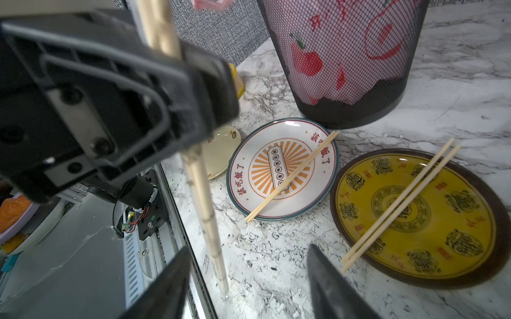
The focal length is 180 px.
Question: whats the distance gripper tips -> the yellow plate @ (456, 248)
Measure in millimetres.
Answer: approx. 223 millimetres

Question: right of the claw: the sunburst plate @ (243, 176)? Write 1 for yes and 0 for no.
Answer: 0

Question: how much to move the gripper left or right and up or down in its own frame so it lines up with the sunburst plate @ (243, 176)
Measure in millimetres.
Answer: left by 14 millimetres; down by 104 millimetres

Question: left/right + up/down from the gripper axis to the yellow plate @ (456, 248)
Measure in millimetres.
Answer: right by 204 millimetres; down by 68 millimetres

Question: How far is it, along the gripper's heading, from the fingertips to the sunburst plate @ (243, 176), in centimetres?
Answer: approx. 23.3 centimetres

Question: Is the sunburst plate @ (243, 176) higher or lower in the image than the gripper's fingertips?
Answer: higher

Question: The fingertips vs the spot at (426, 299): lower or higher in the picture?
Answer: higher

